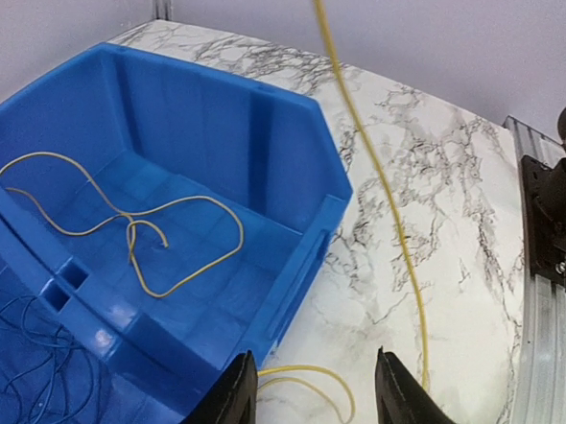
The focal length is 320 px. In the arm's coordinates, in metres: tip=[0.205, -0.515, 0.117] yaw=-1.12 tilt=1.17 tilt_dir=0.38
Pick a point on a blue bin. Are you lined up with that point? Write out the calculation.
Blue bin: at (163, 129)
Going straight down, the gripper lands at: (289, 402)
Gap right in the picture ≈ -0.111 m
Gap up in the picture ≈ 0.176 m
Picture right, in the arm's axes = (cos(yaw), sin(yaw)) = (cos(-1.12), sin(-1.12)) = (0.436, -0.900)
Picture up, in the arm's axes = (-sin(yaw), cos(yaw)) = (0.900, 0.436)
Move = gap right · picture right + gap up · picture up = -0.111 · (0.436, -0.900) + 0.176 · (0.900, 0.436) = (0.110, 0.177) m
New position = tip + move = (0.205, -0.515) + (0.110, 0.177) = (0.315, -0.338) m
Length of the move = √(0.110² + 0.177²) = 0.208 m
Lined up (within 0.02 m)? 0.208 ≥ 0.02, so no
